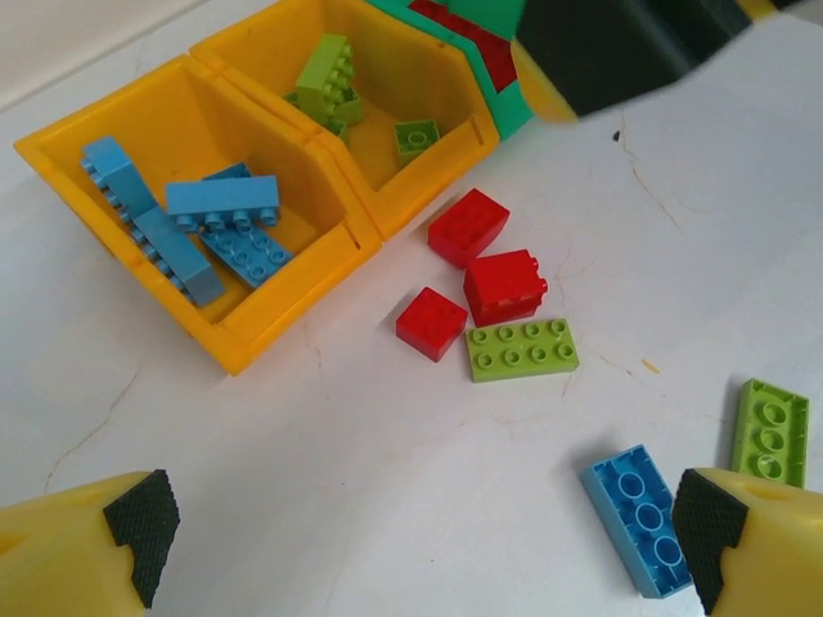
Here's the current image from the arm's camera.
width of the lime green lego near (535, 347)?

3.2 cm

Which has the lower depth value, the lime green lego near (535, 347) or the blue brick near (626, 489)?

The blue brick

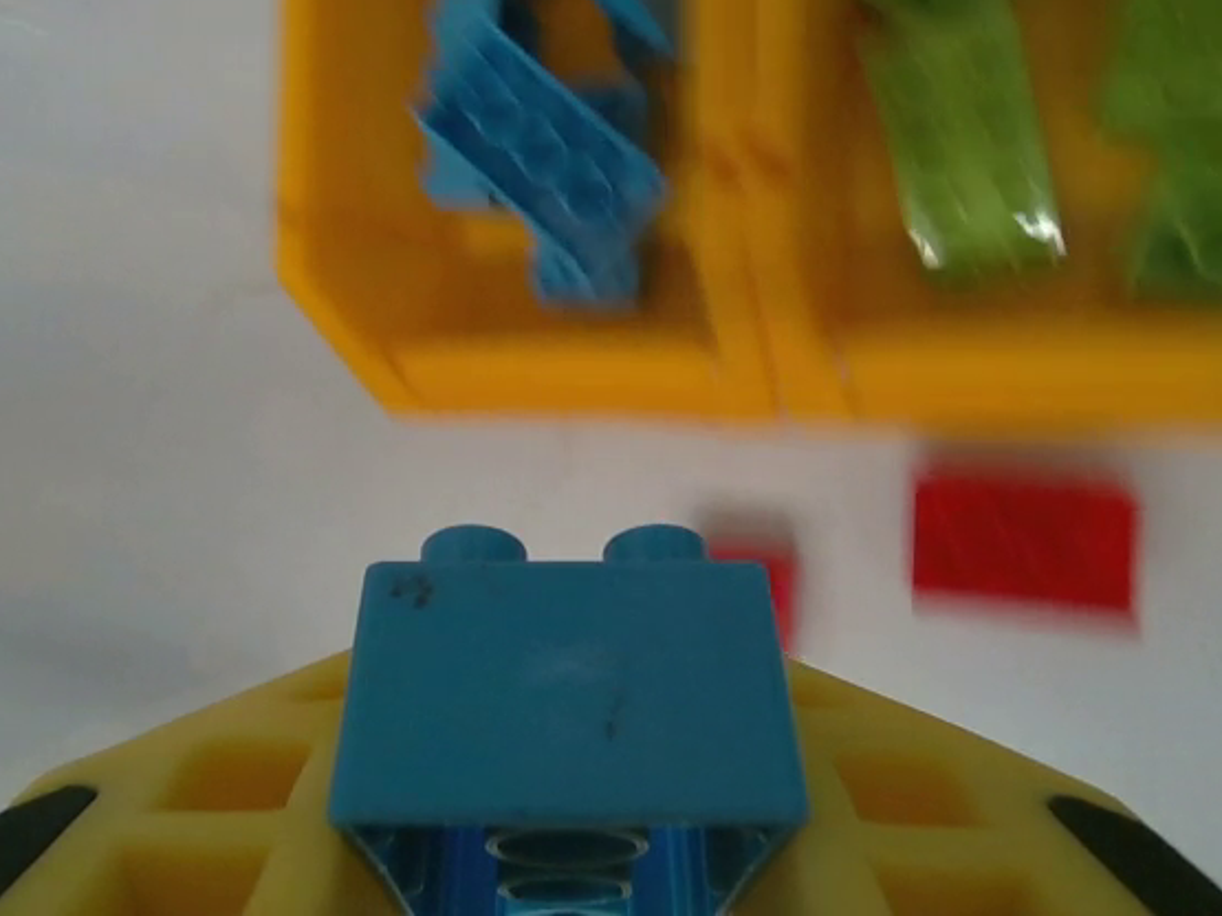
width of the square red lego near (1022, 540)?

2.9 cm

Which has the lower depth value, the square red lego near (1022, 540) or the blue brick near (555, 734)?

The blue brick

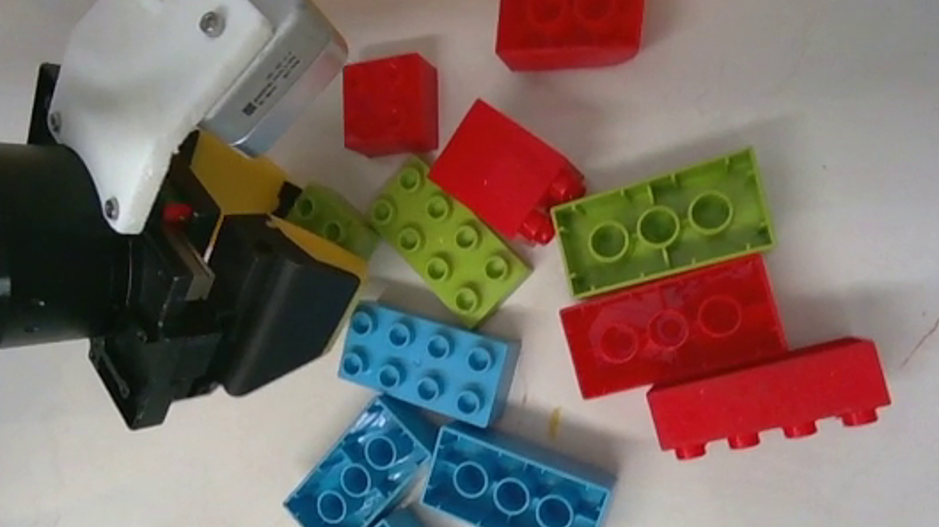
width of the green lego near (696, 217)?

3.1 cm

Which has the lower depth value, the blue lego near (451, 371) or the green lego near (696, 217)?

The green lego

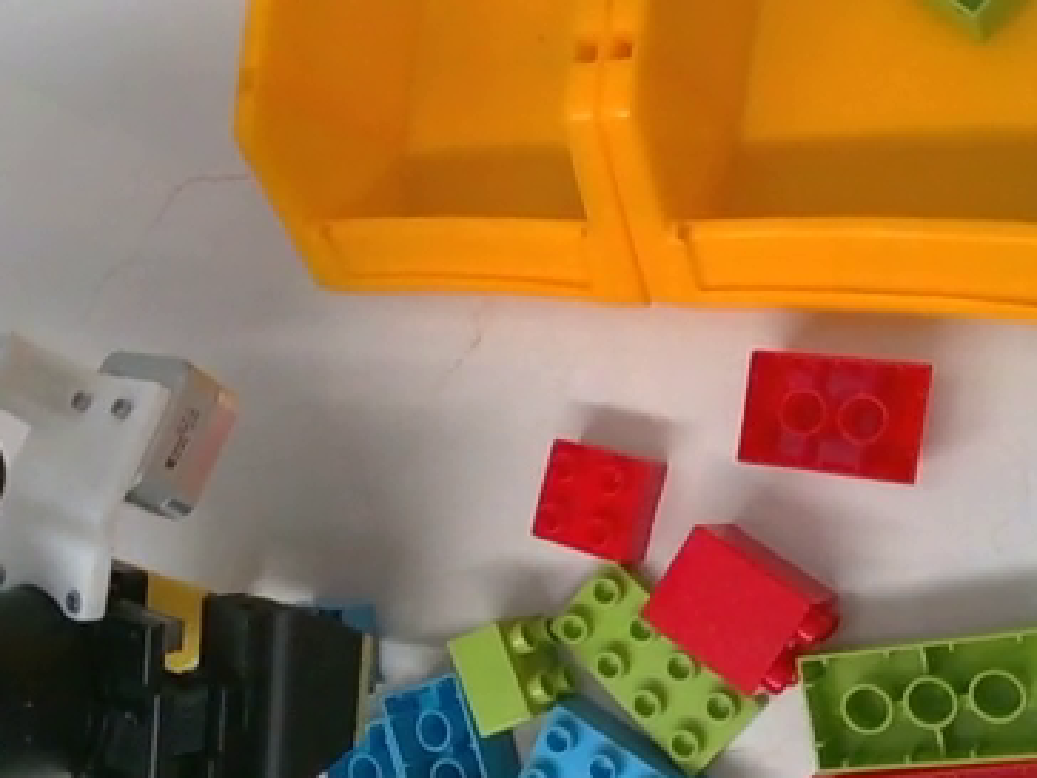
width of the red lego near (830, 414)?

3.1 cm

